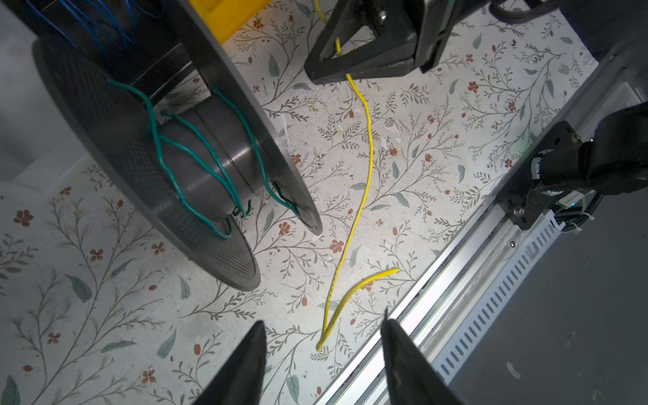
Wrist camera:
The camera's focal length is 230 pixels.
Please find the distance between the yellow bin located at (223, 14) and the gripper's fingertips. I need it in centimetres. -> 32.7 centimetres
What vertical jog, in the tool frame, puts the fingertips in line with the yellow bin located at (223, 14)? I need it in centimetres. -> 15.2 centimetres up
